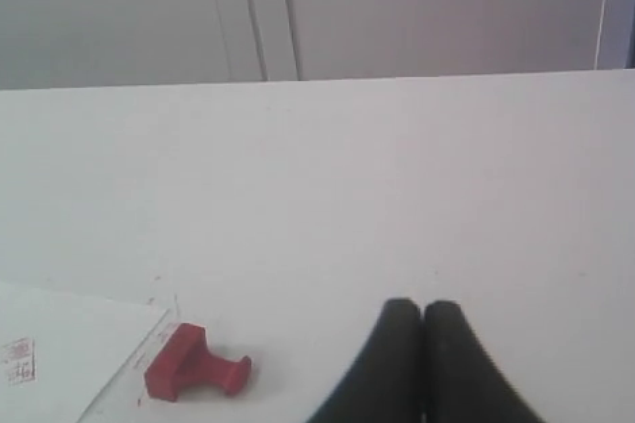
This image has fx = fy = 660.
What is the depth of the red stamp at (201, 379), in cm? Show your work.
Real span: about 4.6 cm
Edges: (161, 352), (228, 397)
Span in the image = sqrt((228 - 161)^2 + (397 - 352)^2) = 81 px
Distance = focal length * real span / span in the image = 660 * 4.6 / 81 = 37.5 cm
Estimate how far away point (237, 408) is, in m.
0.366
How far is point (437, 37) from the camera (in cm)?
95.3
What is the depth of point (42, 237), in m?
0.501
